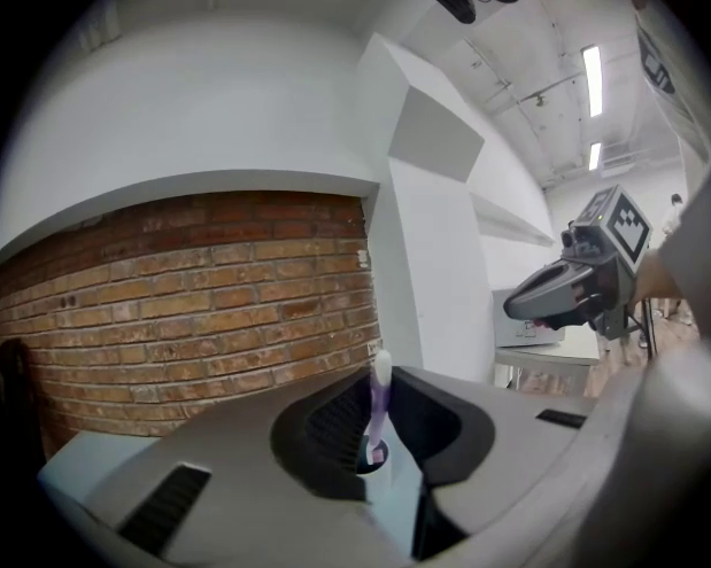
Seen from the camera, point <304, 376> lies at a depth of 453 mm.
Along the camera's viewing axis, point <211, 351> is 357 mm out.
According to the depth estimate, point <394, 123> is 356 mm from the camera.
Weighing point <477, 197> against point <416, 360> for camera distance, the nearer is point <416, 360>.
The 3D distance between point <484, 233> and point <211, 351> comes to 1356 mm.
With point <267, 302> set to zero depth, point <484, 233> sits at 454 mm.
